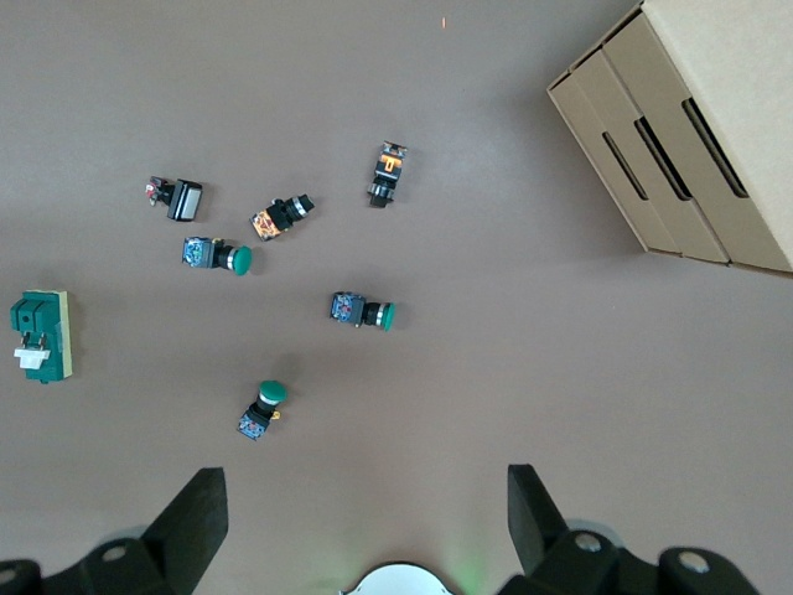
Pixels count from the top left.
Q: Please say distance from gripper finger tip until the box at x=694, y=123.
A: Approx. 36.7 centimetres.
